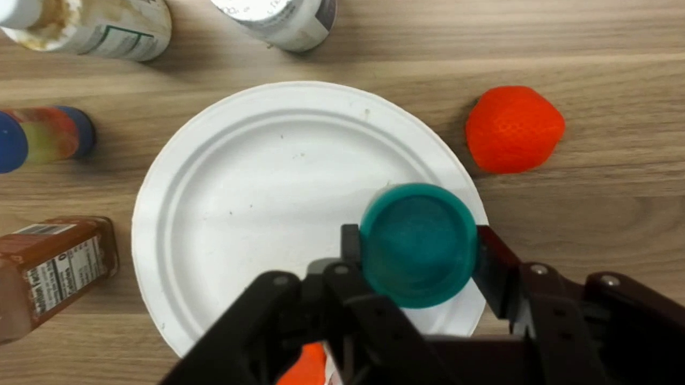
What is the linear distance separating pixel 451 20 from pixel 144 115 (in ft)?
0.62

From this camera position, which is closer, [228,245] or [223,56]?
[223,56]

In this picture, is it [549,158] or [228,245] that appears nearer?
[549,158]

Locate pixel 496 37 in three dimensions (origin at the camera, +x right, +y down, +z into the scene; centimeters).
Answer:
(8.4, -8.5, 21.6)

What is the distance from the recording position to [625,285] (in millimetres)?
114

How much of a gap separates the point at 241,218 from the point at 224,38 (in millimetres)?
109

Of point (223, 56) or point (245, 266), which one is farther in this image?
point (245, 266)

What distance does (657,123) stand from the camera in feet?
0.72

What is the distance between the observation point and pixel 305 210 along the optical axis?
0.820 ft

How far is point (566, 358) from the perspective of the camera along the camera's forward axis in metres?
0.08

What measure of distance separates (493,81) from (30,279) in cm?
26.8

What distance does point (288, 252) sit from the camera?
0.26 meters

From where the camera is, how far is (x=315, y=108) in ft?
0.73

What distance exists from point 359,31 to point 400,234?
12.3 cm

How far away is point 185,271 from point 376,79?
0.17 metres

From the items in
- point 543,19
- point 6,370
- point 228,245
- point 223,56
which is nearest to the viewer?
point 543,19

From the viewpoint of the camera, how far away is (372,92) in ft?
0.75

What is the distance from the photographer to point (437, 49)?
220 millimetres

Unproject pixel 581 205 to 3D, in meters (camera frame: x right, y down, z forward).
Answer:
(0.143, 0.008, 0.234)

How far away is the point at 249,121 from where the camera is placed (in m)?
0.23

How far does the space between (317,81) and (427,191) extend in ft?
0.35

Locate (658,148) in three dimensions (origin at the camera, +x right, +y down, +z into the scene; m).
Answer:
(0.179, -0.025, 0.222)

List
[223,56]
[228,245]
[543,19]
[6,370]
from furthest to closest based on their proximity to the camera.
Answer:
[6,370], [228,245], [223,56], [543,19]
